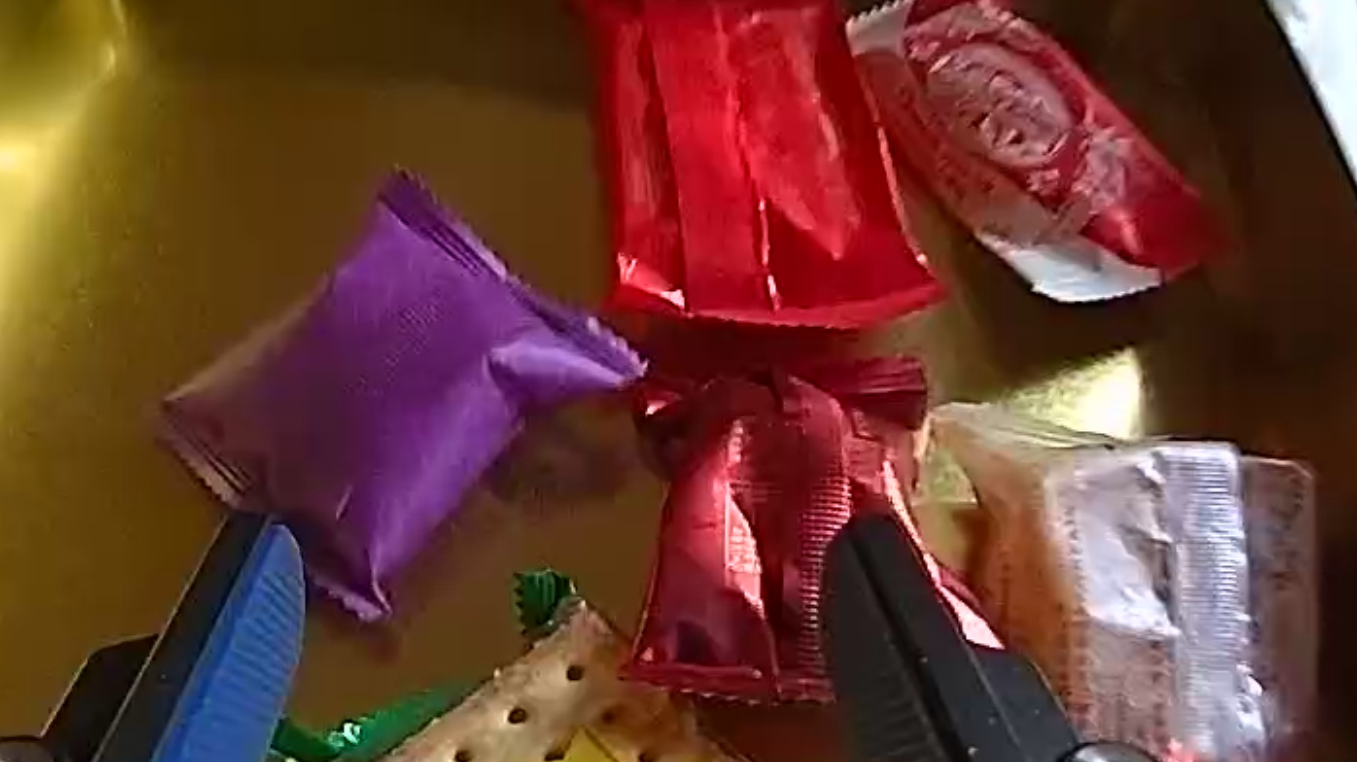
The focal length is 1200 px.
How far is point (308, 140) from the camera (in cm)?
24.2
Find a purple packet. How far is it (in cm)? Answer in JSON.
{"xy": [352, 418], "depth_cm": 17.6}
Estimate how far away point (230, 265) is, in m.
0.221
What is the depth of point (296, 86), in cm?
25.1
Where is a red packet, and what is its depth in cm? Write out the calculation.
Position in the image: (753, 189)
Opposite edges: (603, 164), (878, 129)
Span in the image = √((878 − 603)² + (164 − 129)²) = 277 px
Real span ≈ 5.5 cm
Distance from the camera = focal length × real span ÷ span in the image = 1200 × 5.5 ÷ 277 = 23.8 cm
